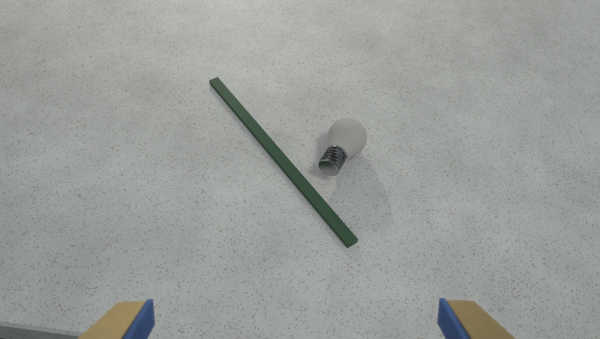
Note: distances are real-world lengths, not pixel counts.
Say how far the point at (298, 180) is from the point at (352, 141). 0.050m
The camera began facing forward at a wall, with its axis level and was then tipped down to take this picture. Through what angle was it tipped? 50 degrees
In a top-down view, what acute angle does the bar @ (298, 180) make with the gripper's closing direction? 56 degrees
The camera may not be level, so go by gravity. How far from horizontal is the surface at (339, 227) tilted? 1 degree
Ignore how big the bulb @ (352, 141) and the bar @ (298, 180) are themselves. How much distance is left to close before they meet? 0.013m
